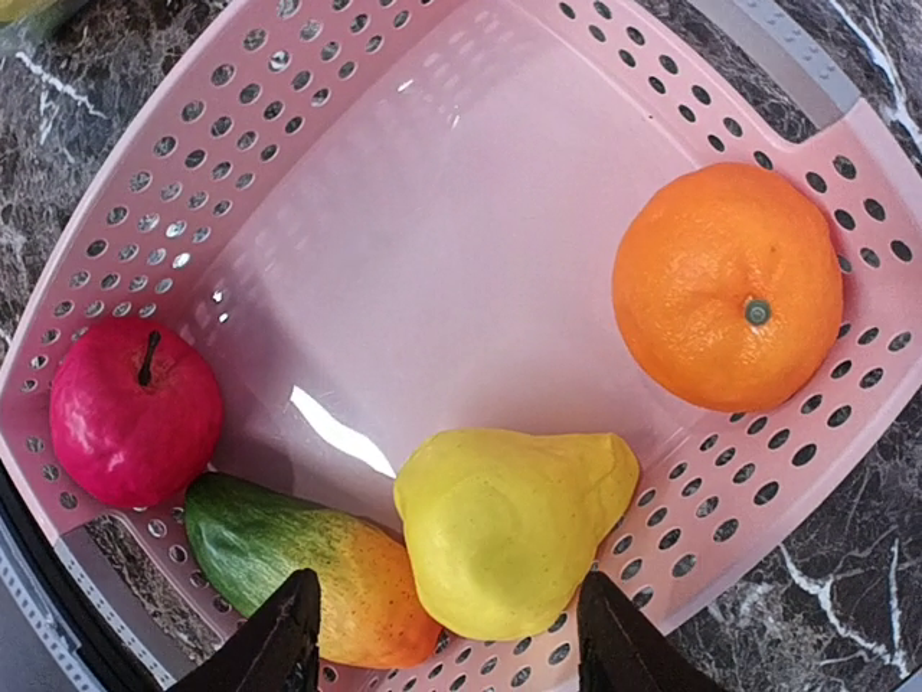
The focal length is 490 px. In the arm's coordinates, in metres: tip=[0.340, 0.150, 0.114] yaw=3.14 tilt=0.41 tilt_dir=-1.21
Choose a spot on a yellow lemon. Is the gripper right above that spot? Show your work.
Yellow lemon: pixel (513, 526)
Going straight down, the gripper lands at: (469, 532)
Gap right in the picture ≈ 0.011 m
Gap up in the picture ≈ 0.001 m
Picture right, in the arm's axes = (cos(yaw), sin(yaw)) = (cos(3.14), sin(3.14)) = (-1.000, 0.002)
Picture up, in the arm's axes = (-sin(yaw), cos(yaw)) = (-0.002, -1.000)
Move = gap right × picture right + gap up × picture up = 0.011 × (-1.000, 0.002) + 0.001 × (-0.002, -1.000) = (-0.011, -0.001) m
Target = tip + move = (0.340, 0.150) + (-0.011, -0.001) = (0.329, 0.149) m
Distance to move = √((-0.011)² + (-0.001)²) = 0.011 m
Lined up (within 0.02 m)? 0.011 < 0.02, so yes
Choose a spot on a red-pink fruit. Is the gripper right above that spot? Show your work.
Red-pink fruit: pixel (133, 411)
Going straight down, the gripper lands at: (469, 532)
Gap right in the picture ≈ -0.118 m
Gap up in the picture ≈ 0.028 m
Picture right, in the arm's axes = (cos(yaw), sin(yaw)) = (cos(3.14), sin(3.14)) = (-1.000, 0.002)
Picture up, in the arm's axes = (-sin(yaw), cos(yaw)) = (-0.002, -1.000)
Move = gap right × picture right + gap up × picture up = -0.118 × (-1.000, 0.002) + 0.028 × (-0.002, -1.000) = (0.118, -0.028) m
Target = tip + move = (0.340, 0.150) + (0.118, -0.028) = (0.458, 0.122) m
Distance to move = √(0.118² + (-0.028)²) = 0.121 m
Lined up (within 0.02 m)? 0.121 ≥ 0.02, so no
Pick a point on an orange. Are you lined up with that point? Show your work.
Orange: pixel (728, 289)
Going straight down, the gripper lands at: (469, 532)
Gap right in the picture ≈ 0.066 m
Gap up in the picture ≈ 0.065 m
Picture right, in the arm's axes = (cos(yaw), sin(yaw)) = (cos(3.14), sin(3.14)) = (-1.000, 0.002)
Picture up, in the arm's axes = (-sin(yaw), cos(yaw)) = (-0.002, -1.000)
Move = gap right × picture right + gap up × picture up = 0.066 × (-1.000, 0.002) + 0.065 × (-0.002, -1.000) = (-0.066, -0.065) m
Target = tip + move = (0.340, 0.150) + (-0.066, -0.065) = (0.274, 0.085) m
Distance to move = √((-0.066)² + (-0.065)²) = 0.093 m
Lined up (within 0.02 m)? 0.093 ≥ 0.02, so no
